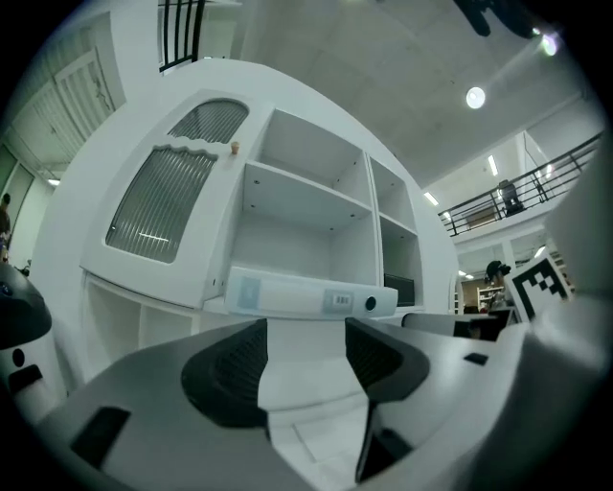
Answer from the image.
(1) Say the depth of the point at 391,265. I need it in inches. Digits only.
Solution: 25.0
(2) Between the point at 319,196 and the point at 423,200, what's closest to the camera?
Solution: point at 319,196
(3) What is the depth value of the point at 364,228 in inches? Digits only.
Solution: 18.1
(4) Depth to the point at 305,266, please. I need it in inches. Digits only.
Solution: 22.2
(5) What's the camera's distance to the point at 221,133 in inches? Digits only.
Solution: 11.3
